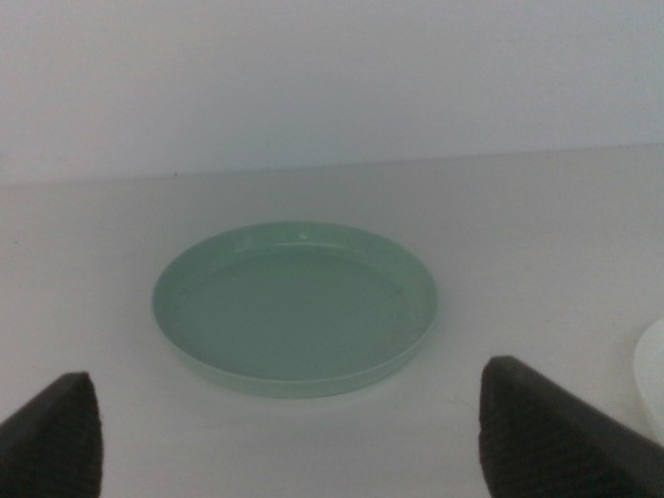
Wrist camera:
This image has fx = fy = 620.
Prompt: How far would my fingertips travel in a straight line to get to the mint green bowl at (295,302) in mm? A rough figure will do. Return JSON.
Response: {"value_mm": 306}

